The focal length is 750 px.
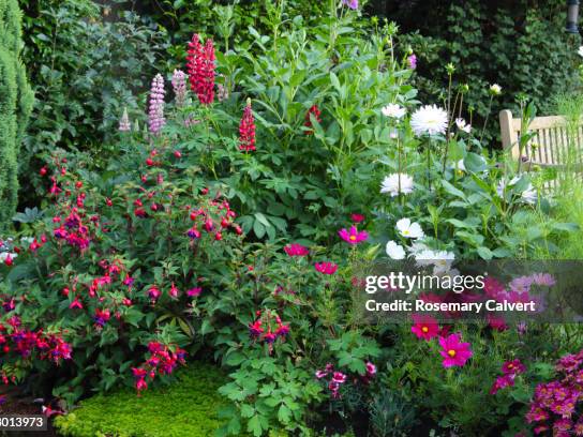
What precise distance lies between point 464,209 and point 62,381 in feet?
5.25

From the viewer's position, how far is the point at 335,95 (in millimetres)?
3179

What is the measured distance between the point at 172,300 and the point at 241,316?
0.95 feet

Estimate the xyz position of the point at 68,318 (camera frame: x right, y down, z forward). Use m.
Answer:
(-0.78, 0.35, 2.60)

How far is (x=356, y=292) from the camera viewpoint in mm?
2542

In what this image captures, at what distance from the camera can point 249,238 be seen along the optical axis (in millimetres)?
3217

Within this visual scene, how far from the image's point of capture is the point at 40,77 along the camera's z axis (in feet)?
14.2

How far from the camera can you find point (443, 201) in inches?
109

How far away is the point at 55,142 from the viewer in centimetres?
431

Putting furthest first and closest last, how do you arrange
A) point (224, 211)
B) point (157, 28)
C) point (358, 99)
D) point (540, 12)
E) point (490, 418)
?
point (540, 12), point (157, 28), point (358, 99), point (224, 211), point (490, 418)

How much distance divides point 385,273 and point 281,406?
0.64 metres

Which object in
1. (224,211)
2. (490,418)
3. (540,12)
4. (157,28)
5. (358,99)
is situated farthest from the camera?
(540,12)

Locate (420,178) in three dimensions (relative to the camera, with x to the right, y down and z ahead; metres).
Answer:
(0.52, -0.16, 2.99)

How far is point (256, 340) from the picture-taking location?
247cm

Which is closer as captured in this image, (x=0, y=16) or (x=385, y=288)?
(x=385, y=288)

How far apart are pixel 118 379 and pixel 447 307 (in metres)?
1.18

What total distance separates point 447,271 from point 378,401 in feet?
1.66

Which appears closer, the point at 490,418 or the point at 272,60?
the point at 490,418

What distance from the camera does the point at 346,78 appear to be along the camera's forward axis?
315 centimetres

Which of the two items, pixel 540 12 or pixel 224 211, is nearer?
pixel 224 211

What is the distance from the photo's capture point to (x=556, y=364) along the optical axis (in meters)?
2.24

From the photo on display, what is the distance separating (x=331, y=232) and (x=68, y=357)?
1151 mm

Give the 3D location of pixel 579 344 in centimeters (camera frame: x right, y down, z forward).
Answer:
(93, 41, 241)
